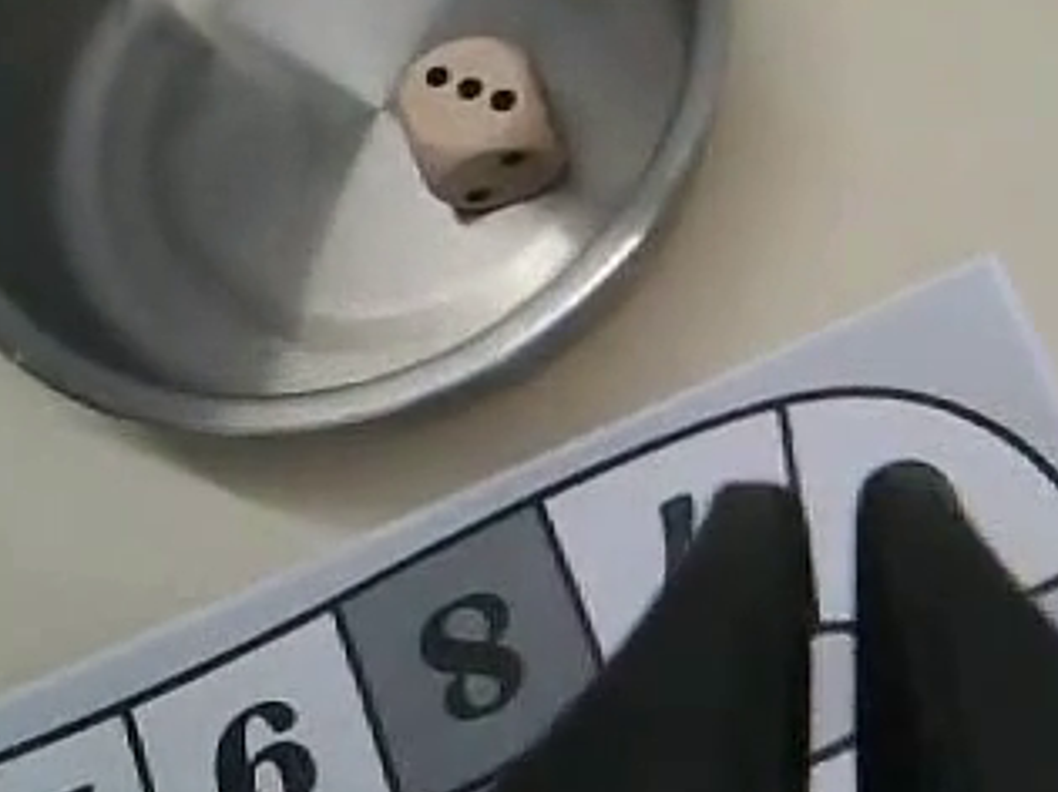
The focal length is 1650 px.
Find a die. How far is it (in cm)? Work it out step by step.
Position in the image: (471, 102)
Opposite edges: (446, 42), (508, 202)
Size in the image = √((508 - 446)² + (202 - 42)²) = 172 px
True size ≈ 3.7 cm
Depth = focal length × true size / size in the image = 1650 × 3.7 / 172 = 35.5 cm
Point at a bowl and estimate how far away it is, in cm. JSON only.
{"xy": [172, 203], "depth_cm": 38.6}
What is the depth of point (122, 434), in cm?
36.9
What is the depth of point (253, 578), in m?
0.35
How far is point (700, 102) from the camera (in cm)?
33.2
